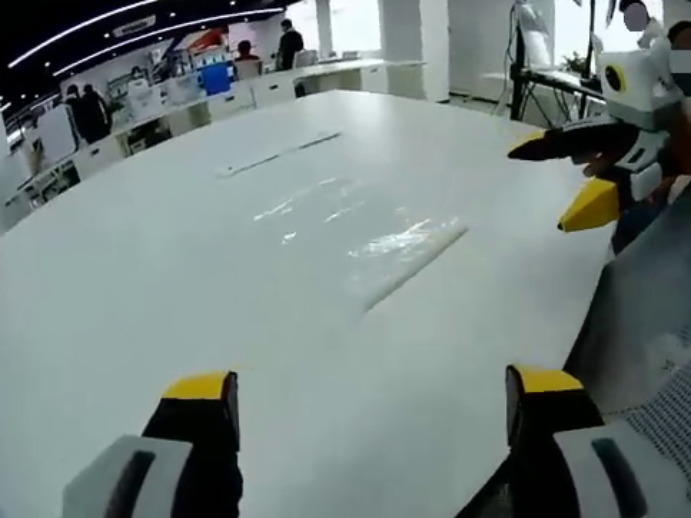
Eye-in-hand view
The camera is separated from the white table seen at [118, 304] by 28.4 cm.
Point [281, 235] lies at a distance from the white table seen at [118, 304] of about 22.6 cm.
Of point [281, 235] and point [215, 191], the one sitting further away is point [215, 191].
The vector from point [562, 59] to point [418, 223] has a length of 466.6 cm.
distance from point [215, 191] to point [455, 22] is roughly 510.2 cm
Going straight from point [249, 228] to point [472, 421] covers 33.2 cm.
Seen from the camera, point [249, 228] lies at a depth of 38.2 cm.
